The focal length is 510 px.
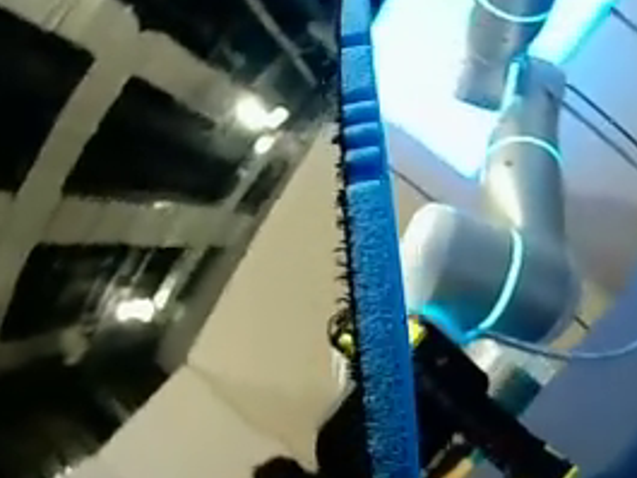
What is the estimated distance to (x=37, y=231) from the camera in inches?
169.61

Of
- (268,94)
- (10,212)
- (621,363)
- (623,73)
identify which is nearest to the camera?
(621,363)

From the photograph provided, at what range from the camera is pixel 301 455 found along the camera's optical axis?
2.763 m

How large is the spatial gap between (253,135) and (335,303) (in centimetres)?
385.9

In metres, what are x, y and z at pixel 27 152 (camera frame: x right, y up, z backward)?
(-2.485, 0.820, -3.786)

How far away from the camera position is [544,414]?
845 millimetres

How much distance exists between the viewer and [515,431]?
0.825 ft

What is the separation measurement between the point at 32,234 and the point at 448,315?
15.684 feet

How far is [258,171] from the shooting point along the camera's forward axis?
20.892 ft

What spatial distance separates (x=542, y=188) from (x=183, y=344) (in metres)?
6.612

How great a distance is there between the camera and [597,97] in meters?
1.982

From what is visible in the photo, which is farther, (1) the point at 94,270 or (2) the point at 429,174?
(1) the point at 94,270

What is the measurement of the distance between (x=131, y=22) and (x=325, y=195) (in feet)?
8.833

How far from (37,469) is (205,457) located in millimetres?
3366

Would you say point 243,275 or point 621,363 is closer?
point 621,363

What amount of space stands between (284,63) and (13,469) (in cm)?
533.3

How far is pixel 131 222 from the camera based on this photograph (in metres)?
5.273

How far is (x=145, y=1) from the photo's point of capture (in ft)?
12.451

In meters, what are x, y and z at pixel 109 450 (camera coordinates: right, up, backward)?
(-1.185, -1.076, -2.437)

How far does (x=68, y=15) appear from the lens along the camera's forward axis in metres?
3.334

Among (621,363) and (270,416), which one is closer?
(621,363)

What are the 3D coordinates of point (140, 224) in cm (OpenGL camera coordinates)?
(-197.3, 21.2, -540.9)

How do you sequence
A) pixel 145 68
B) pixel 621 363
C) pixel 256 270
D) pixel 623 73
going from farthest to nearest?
pixel 145 68 > pixel 256 270 > pixel 623 73 > pixel 621 363
